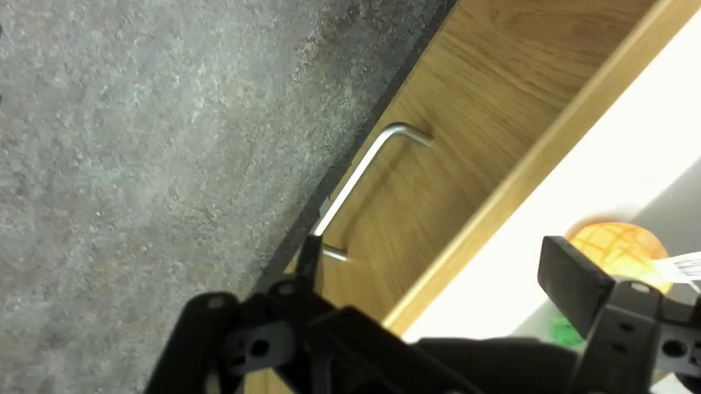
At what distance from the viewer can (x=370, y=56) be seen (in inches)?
38.60

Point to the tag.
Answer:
(687,267)

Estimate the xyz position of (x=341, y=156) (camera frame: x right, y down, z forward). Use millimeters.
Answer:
(-29, -115, 1109)

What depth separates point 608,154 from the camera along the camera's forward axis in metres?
0.34

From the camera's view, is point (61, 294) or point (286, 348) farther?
point (61, 294)

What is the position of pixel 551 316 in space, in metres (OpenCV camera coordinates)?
(0.228, 0.136, 0.460)

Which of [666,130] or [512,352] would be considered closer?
[512,352]

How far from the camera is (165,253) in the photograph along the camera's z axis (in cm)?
116.1

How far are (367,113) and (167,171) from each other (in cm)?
53.6

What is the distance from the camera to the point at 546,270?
0.15 m

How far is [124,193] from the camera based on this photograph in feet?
3.40

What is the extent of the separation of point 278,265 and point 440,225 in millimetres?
1062

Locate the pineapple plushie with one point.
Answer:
[615,245]

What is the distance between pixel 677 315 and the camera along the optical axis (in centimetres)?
11.1

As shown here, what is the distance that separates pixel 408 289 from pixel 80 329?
4.658ft

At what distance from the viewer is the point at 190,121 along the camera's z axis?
0.98m

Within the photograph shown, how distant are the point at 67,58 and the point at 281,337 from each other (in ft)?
3.31

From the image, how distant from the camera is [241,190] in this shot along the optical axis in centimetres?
110.6
